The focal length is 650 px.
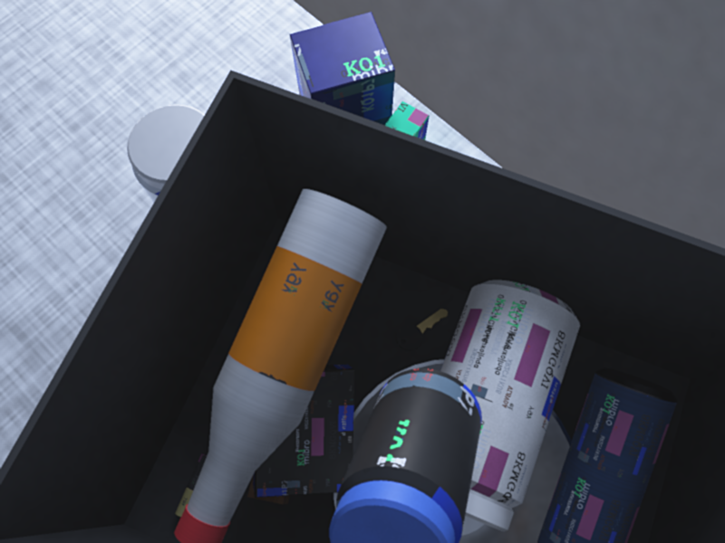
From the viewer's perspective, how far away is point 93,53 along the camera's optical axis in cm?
67.3

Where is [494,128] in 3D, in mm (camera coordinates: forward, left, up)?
(1217, -248, 271)

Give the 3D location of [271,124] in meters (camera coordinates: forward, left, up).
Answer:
(0.439, 0.062, 0.100)

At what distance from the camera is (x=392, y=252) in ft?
1.865

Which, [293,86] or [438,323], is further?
[293,86]

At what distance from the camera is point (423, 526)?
27.8 centimetres

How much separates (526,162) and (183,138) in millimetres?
874

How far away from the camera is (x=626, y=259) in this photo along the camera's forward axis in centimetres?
41.0

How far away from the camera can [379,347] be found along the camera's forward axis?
1.858 feet

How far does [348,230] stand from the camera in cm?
39.3

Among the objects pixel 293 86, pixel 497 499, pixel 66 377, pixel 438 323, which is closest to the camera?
pixel 66 377

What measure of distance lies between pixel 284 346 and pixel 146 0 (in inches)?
19.38

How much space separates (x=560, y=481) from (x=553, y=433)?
0.217 feet

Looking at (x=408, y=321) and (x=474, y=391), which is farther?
(x=408, y=321)

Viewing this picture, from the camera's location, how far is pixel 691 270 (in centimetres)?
39.1

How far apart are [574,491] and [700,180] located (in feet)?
2.188

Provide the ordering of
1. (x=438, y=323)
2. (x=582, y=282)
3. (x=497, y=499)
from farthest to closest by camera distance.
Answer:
1. (x=438, y=323)
2. (x=582, y=282)
3. (x=497, y=499)

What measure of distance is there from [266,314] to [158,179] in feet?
0.485

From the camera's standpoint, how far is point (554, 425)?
501mm

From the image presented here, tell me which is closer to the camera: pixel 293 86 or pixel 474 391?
pixel 474 391

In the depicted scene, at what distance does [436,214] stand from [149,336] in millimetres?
214

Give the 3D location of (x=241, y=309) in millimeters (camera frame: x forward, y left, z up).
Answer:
(578, 108, -34)

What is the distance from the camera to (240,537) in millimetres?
517
